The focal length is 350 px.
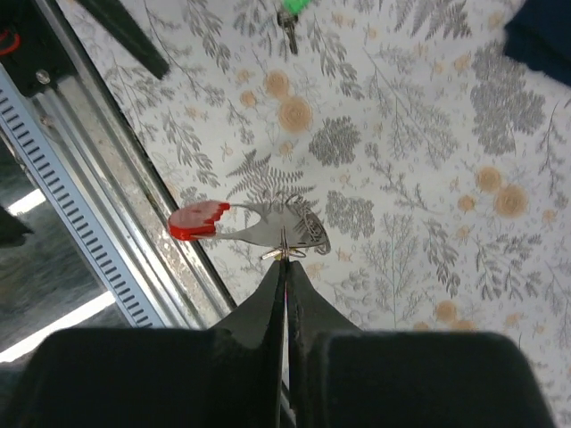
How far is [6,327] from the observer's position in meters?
0.468

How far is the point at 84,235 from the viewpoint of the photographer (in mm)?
444

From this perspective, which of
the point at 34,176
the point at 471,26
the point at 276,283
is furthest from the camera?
the point at 34,176

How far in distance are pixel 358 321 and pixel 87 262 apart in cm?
36.1

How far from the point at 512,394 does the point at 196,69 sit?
443 millimetres

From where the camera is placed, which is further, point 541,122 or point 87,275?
point 87,275

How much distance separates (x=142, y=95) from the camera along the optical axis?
0.415 metres

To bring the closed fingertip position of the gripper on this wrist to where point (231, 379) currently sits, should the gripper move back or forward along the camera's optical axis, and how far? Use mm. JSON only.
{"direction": "back", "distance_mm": 115}

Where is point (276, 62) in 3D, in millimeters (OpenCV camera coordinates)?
(-15, -182, 407)

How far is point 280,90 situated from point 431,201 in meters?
0.229

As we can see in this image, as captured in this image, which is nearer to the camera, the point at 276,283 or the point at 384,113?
the point at 276,283

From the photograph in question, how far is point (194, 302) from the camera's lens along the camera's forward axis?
1.503 ft

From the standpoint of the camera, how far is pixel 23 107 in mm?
418

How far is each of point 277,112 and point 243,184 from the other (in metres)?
0.095

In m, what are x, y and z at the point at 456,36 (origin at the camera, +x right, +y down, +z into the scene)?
(0.194, -0.211, 0.400)

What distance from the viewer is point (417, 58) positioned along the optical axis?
0.404 meters

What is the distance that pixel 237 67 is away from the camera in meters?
0.408

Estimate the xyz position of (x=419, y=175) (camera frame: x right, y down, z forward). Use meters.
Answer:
(0.160, -0.052, 0.427)

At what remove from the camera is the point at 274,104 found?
415 millimetres

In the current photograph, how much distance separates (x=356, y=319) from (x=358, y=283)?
0.162 ft

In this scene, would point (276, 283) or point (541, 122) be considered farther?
point (541, 122)

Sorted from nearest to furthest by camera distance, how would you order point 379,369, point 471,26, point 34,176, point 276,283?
point 379,369, point 276,283, point 471,26, point 34,176

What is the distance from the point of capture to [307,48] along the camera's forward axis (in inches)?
15.91

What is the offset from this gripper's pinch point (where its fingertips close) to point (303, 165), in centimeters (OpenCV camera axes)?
(1.9, -8.3, 27.7)

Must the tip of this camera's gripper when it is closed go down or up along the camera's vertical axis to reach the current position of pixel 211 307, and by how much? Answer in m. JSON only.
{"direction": "down", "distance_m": 0.099}

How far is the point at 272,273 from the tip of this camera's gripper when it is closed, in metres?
0.028

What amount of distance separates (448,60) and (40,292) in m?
0.591
